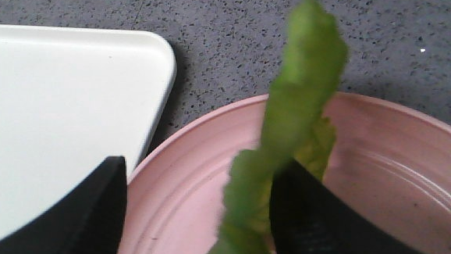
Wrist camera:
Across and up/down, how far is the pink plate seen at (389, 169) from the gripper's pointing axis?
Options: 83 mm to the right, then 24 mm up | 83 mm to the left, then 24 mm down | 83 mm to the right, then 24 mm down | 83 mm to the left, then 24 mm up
83 mm to the right, then 24 mm down
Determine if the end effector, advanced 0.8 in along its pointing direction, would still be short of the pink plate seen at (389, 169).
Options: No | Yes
Yes
